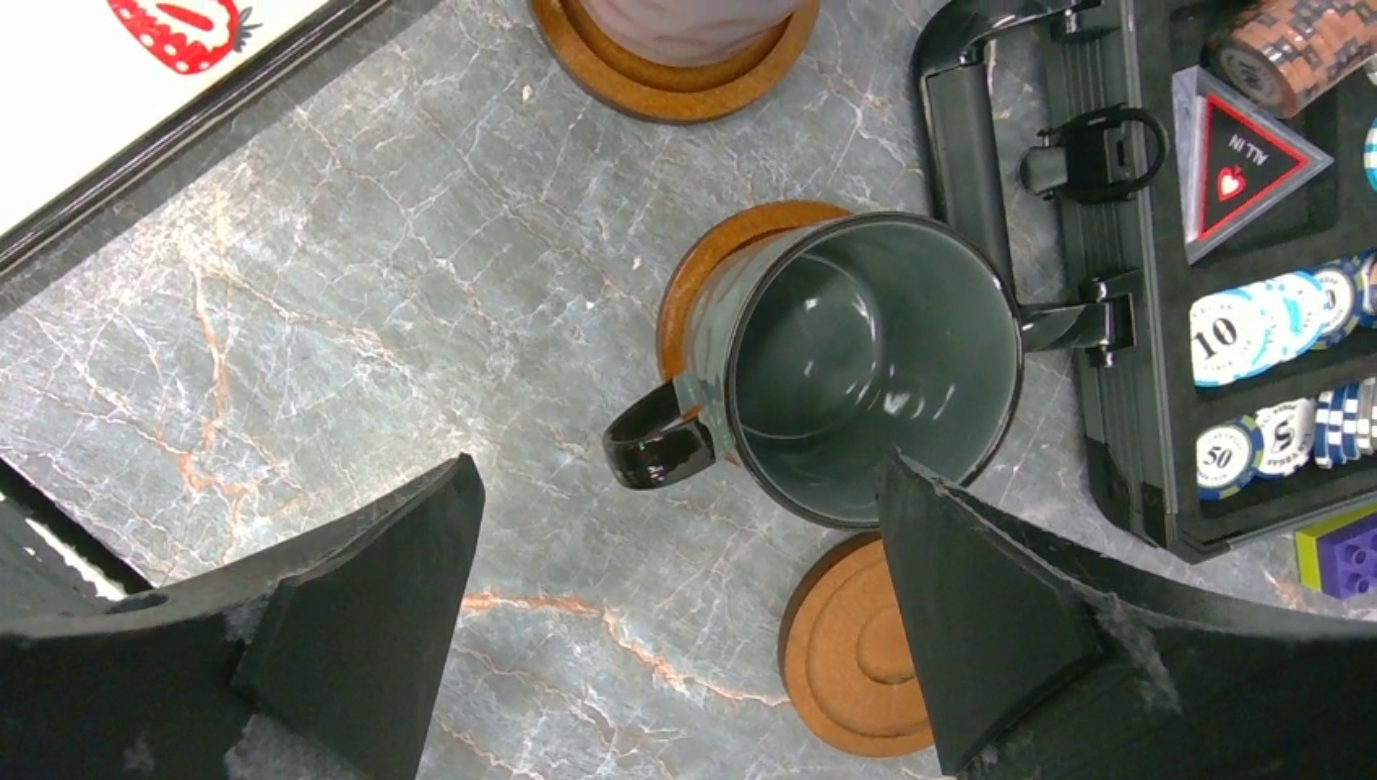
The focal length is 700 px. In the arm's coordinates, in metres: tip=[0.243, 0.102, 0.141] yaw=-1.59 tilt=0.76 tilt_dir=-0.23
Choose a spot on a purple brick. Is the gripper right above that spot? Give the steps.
Purple brick: pixel (1345, 548)
Spot straight below the gripper: (627, 401)
Error right in the image ≈ 0.355 m
Error up in the image ≈ -0.089 m
Image right, in the arm's axes = (cos(yaw), sin(yaw)) = (cos(-1.59), sin(-1.59)) = (-0.019, -1.000)
Image up, in the arm's axes = (-sin(yaw), cos(yaw)) = (1.000, -0.019)
Move = error right · image right + error up · image up = 0.355 · (-0.019, -1.000) + (-0.089) · (1.000, -0.019) = (-0.096, -0.353) m
Goal = tip + move = (0.243, 0.102) + (-0.096, -0.353) = (0.147, -0.251) m
Distance to move = √((-0.096)² + (-0.353)²) = 0.366 m
Lined up (within 0.02 m)? 0.366 ≥ 0.02, so no
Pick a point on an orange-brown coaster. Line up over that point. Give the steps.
Orange-brown coaster: pixel (843, 642)
Spot straight below the gripper: (627, 401)
Error right in the image ≈ 0.098 m
Error up in the image ≈ -0.117 m
Image right, in the arm's axes = (cos(yaw), sin(yaw)) = (cos(-1.59), sin(-1.59)) = (-0.019, -1.000)
Image up, in the arm's axes = (-sin(yaw), cos(yaw)) = (1.000, -0.019)
Move = error right · image right + error up · image up = 0.098 · (-0.019, -1.000) + (-0.117) · (1.000, -0.019) = (-0.119, -0.096) m
Goal = tip + move = (0.243, 0.102) + (-0.119, -0.096) = (0.124, 0.006) m
Distance to move = √((-0.119)² + (-0.096)²) = 0.153 m
Lined up already (within 0.02 m)? 0.153 ≥ 0.02, so no
